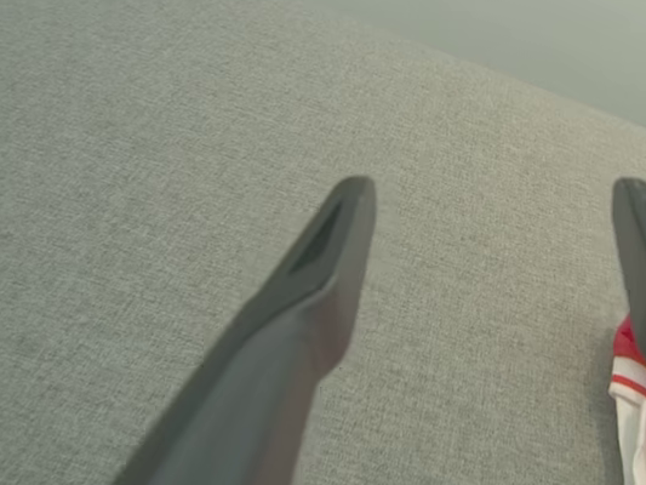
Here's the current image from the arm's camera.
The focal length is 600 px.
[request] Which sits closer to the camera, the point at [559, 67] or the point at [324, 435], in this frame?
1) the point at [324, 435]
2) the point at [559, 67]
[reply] 1
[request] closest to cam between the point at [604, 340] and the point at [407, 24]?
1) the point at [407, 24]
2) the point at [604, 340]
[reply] 2
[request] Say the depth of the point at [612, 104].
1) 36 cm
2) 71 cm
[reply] 2
